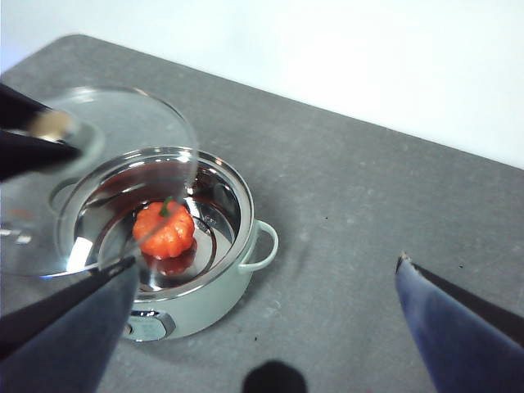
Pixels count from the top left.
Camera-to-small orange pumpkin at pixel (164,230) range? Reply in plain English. The depth is 47.5 cm.
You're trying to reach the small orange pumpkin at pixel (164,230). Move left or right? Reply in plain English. Hmm, left.
